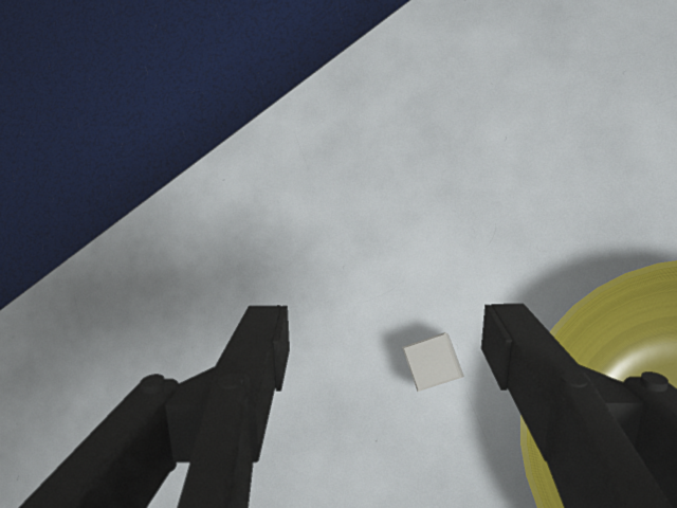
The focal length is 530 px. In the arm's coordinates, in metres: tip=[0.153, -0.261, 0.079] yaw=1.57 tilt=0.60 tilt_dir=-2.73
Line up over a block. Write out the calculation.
Block: pixel (433, 361)
Spot straight below the gripper: (441, 344)
Offset right in the image ≈ -0.005 m
Offset up in the image ≈ -0.009 m
Image right, in the arm's axes = (cos(yaw), sin(yaw)) = (cos(1.57), sin(1.57)) = (0.001, 1.000)
Image up, in the arm's axes = (-sin(yaw), cos(yaw)) = (-1.000, 0.001)
Move = offset right * image right + offset up * image up = -0.005 * (0.001, 1.000) + (-0.009) * (-1.000, 0.001) = (0.009, -0.005) m
New position = tip + move = (0.153, -0.261) + (0.009, -0.005) = (0.162, -0.266) m
Distance to move = sqrt(0.009^2 + (-0.005)^2) = 0.010 m
Already lined up (within 0.02 m)? 0.010 < 0.02, so yes
